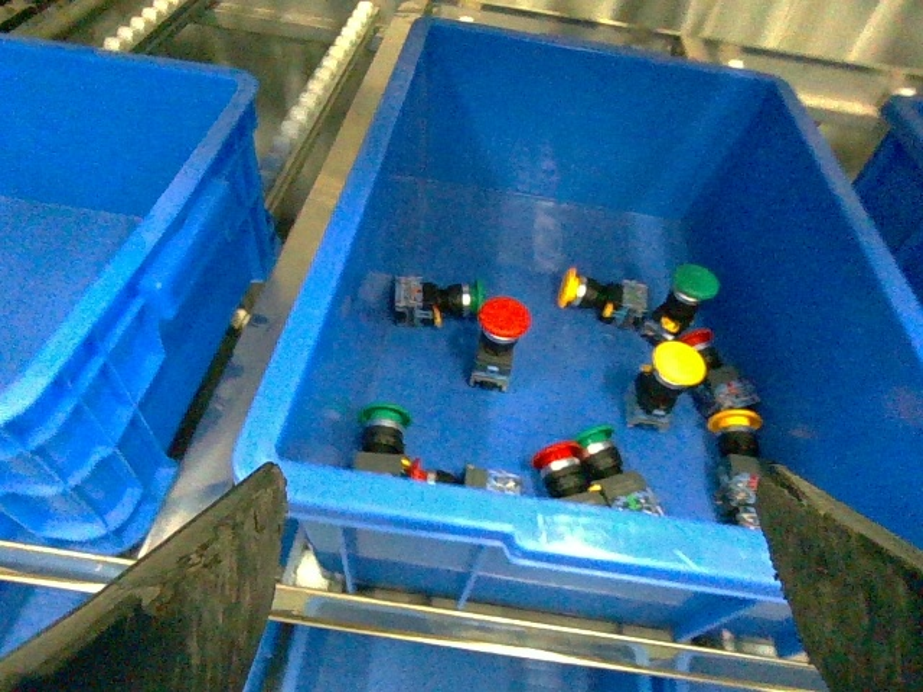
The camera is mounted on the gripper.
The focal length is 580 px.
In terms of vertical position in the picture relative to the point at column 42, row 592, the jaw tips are further up.
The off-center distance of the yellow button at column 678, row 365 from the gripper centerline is 14.6 cm to the right.
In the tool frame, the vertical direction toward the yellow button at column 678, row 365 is down.
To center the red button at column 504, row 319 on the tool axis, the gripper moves 2.1 cm to the right and 12.4 cm down.
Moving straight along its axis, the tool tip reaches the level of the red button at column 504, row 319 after 30.1 cm.
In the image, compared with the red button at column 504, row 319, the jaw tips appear lower.
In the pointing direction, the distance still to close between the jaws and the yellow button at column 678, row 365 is 27.5 cm.
